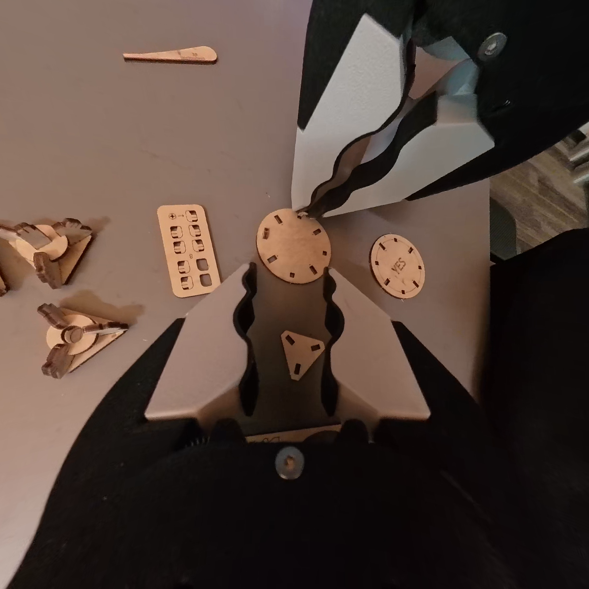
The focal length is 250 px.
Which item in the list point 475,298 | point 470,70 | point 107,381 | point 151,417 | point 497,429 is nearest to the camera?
point 151,417

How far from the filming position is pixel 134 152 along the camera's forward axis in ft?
0.465

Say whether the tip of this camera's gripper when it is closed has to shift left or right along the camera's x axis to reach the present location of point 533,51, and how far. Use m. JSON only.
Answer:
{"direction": "right", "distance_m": 0.062}

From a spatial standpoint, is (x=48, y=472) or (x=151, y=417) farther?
(x=48, y=472)

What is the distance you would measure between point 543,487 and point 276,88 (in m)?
0.320

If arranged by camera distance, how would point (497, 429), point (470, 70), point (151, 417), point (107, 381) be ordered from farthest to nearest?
point (497, 429) > point (107, 381) > point (470, 70) > point (151, 417)

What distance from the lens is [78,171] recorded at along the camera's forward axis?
0.129 metres

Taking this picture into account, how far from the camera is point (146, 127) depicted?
0.484ft

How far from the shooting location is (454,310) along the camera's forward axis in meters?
0.209

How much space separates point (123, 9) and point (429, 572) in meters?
0.286

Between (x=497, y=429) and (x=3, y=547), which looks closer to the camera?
(x=3, y=547)

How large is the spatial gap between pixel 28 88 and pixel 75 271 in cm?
10.3

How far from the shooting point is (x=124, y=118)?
5.66 inches

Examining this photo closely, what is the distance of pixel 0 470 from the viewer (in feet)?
0.317

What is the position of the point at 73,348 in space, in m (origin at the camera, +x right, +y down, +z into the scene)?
(-0.093, 0.023, 0.104)

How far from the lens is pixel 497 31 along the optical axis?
0.205 ft

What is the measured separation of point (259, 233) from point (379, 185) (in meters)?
0.075

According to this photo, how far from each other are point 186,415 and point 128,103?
0.181 metres

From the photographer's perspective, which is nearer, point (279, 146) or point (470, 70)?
point (470, 70)

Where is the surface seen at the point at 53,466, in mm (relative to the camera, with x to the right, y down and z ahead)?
(-99, 71, 102)

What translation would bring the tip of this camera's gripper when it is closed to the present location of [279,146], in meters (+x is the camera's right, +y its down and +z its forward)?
(-0.011, -0.093, 0.027)

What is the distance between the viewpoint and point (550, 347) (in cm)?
16.8

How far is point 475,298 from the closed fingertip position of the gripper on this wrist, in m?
0.178

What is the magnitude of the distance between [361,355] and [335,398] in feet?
0.053

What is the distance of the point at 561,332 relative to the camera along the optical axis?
16.6 centimetres

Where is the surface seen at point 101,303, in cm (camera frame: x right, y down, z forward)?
(-9.4, 0.4, 12.0)

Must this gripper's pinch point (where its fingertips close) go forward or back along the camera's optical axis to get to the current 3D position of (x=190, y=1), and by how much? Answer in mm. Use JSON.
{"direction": "forward", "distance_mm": 26}
